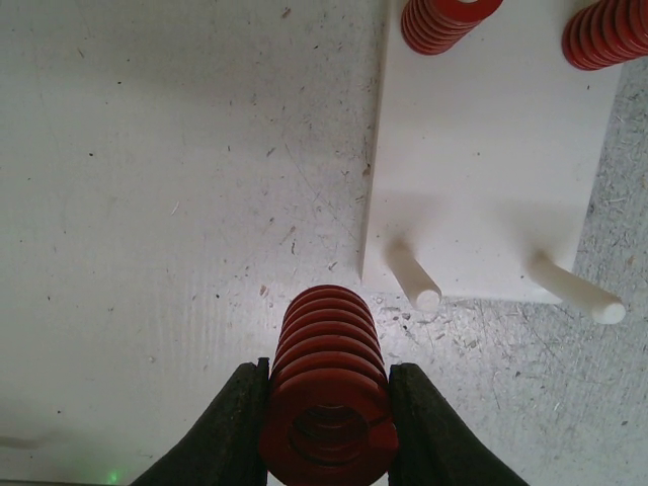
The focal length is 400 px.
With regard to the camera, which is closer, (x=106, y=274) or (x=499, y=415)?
(x=106, y=274)

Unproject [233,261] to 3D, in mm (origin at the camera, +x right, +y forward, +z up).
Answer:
(-57, 231, -8)

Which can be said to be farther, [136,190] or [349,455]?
[136,190]

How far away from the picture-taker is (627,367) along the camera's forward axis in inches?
10.03

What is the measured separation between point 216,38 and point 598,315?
223 millimetres

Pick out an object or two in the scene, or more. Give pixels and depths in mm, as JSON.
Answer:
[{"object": "red coil spring", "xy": [324, 345], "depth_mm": 92}]

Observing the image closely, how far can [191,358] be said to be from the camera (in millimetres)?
246

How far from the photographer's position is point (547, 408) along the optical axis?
0.261 metres

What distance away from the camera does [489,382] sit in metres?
0.255

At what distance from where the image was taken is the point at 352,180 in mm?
221

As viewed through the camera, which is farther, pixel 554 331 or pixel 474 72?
pixel 554 331

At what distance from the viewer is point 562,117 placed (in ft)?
0.668

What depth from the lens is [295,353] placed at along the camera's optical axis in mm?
91

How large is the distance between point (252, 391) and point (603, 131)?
0.223 m

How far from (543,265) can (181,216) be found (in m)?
0.202

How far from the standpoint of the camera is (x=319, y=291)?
0.118 metres

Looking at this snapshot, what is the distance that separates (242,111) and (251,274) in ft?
0.300

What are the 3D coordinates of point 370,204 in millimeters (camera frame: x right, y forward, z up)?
(21, 211, 23)
